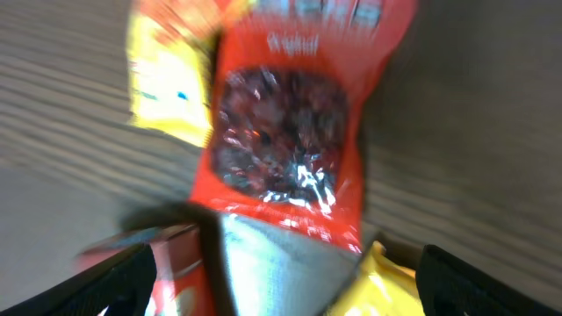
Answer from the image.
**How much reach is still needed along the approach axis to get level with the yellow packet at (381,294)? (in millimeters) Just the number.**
46

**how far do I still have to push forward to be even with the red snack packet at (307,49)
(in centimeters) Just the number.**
9.7

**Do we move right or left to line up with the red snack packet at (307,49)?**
right

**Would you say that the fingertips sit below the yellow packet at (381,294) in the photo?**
no

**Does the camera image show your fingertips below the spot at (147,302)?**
no

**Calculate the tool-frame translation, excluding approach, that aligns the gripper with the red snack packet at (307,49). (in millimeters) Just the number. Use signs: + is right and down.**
14, -57

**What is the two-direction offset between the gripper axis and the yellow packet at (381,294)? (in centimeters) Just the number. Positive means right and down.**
5.9, 7.5

